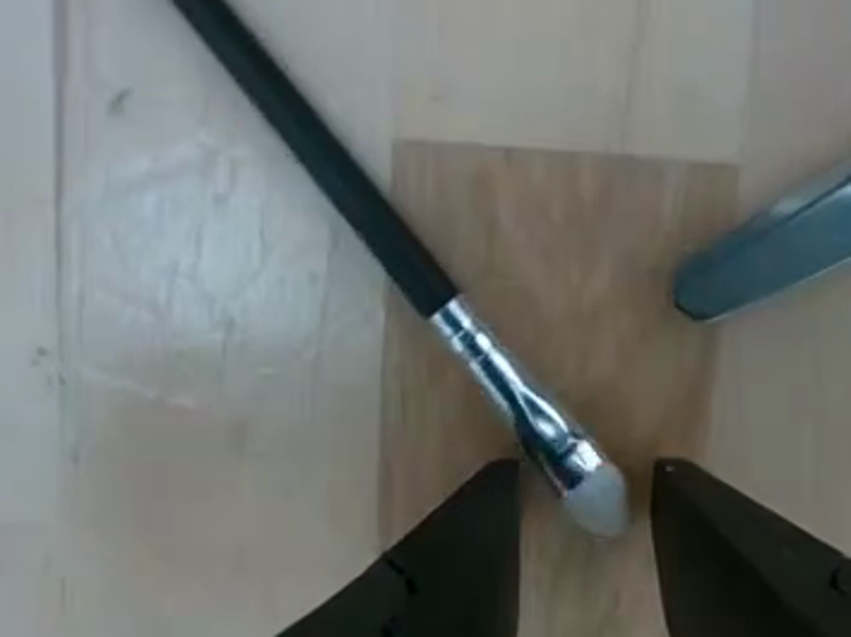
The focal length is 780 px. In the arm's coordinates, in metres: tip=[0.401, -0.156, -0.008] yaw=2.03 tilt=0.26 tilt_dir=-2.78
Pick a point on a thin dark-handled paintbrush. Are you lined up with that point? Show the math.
Thin dark-handled paintbrush: at (364, 222)
Where the gripper would land: (596, 498)
Offset right in the image ≈ -0.030 m
Offset up in the image ≈ 0.038 m
Image right, in the arm's axes = (cos(yaw), sin(yaw)) = (cos(2.03), sin(2.03)) = (-0.443, 0.896)
Image up, in the arm's axes = (-sin(yaw), cos(yaw)) = (-0.896, -0.443)
Move = offset right × image right + offset up × image up = -0.030 × (-0.443, 0.896) + 0.038 × (-0.896, -0.443) = (-0.021, -0.044) m
New position = tip + move = (0.401, -0.156) + (-0.021, -0.044) = (0.380, -0.200) m
Distance to move = √((-0.021)² + (-0.044)²) = 0.049 m
Lined up (within 0.02 m)? 0.049 ≥ 0.02, so no
